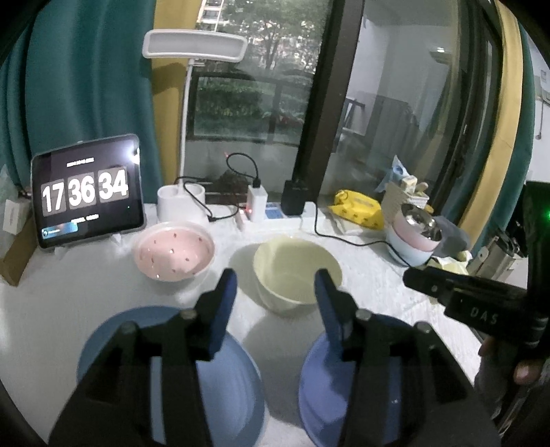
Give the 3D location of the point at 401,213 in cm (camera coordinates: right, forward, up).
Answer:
(25.4, 36.3, 1.7)

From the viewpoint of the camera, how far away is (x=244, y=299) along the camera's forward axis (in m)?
0.284

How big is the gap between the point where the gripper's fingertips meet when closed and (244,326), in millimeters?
160

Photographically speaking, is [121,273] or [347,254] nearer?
[121,273]

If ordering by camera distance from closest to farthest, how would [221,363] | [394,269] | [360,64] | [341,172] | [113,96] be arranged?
[221,363] → [113,96] → [394,269] → [360,64] → [341,172]

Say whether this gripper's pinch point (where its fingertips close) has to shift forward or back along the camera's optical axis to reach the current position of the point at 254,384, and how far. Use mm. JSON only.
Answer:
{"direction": "forward", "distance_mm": 34}

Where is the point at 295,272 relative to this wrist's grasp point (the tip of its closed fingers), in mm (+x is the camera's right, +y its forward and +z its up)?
(36, 199, -45)

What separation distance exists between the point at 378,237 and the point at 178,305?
442 millimetres

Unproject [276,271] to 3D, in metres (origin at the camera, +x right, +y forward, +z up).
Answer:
(0.006, 0.324, -0.077)

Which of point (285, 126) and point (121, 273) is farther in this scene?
point (285, 126)

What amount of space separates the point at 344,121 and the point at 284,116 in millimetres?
179

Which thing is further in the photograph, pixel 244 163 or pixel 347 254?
pixel 244 163

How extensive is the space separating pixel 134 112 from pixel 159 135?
2.73 inches

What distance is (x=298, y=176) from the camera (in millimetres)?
600

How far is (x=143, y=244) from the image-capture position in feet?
0.873

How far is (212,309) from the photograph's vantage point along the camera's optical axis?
84mm

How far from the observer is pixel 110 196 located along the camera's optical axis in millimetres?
295

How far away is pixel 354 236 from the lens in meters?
0.460

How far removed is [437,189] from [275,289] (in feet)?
3.526

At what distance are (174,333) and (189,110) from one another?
1.666 ft

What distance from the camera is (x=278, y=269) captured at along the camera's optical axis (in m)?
0.325

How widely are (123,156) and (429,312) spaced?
0.638 m

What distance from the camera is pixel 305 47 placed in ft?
1.322

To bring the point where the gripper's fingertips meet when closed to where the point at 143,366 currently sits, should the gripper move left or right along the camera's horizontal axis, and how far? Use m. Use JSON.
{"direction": "left", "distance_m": 0.049}

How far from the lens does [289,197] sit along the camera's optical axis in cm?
42.2

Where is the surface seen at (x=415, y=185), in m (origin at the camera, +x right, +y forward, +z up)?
(0.370, 0.454, 0.096)

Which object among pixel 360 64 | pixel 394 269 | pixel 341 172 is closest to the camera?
pixel 394 269
